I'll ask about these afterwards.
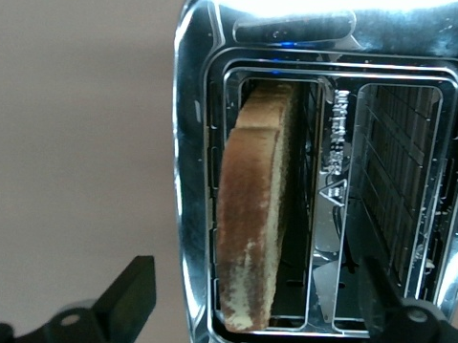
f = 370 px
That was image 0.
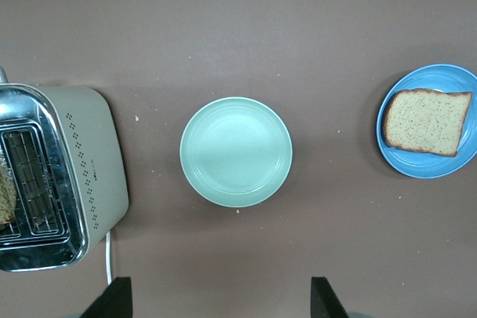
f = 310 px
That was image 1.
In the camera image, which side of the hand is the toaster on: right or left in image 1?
left

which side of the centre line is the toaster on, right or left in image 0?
right

